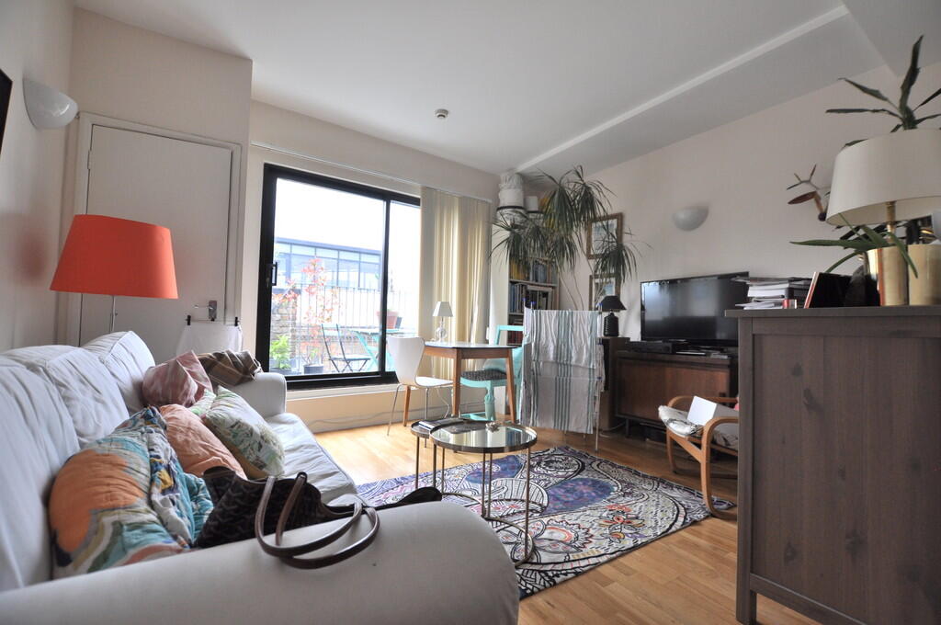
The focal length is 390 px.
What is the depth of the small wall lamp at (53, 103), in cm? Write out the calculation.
Opposite edges: (23, 103), (76, 103)
True size ≈ 22.7 cm
Apparent size = 76 − 23 = 53 px
Distance from the camera = focal length × true size / apparent size = 390 × 22.7 / 53 = 167.0 cm
